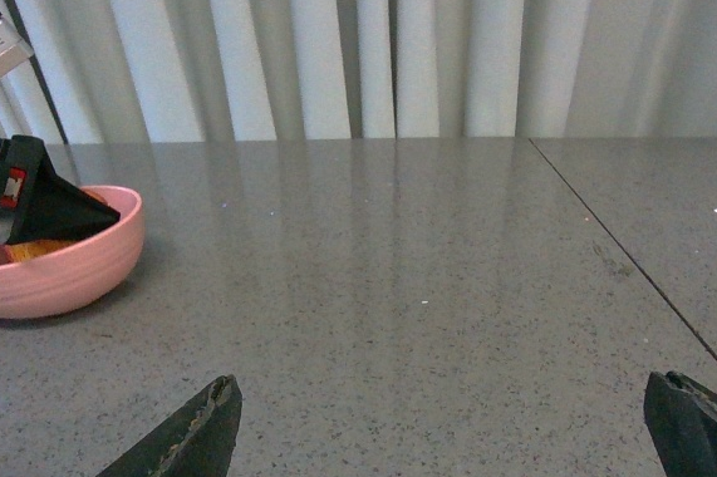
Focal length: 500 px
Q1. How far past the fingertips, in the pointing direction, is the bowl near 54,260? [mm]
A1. 172

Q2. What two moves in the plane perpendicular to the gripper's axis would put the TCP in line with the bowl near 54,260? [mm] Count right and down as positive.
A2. (-198, 65)

